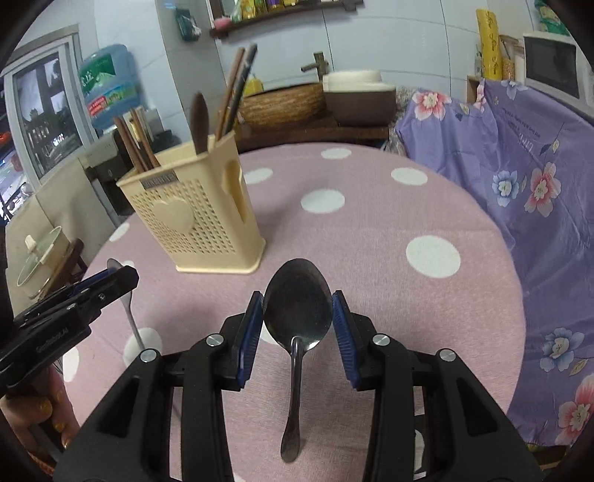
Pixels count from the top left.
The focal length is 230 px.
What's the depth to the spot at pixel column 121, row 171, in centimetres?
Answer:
71.3
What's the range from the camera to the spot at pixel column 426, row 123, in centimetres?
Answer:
54.2
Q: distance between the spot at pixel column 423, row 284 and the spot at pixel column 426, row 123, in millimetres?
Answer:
575
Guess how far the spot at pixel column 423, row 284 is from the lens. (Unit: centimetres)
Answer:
21.2
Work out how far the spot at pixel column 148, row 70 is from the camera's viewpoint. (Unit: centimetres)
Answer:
63.4
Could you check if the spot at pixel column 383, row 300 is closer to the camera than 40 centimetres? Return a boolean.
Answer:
true
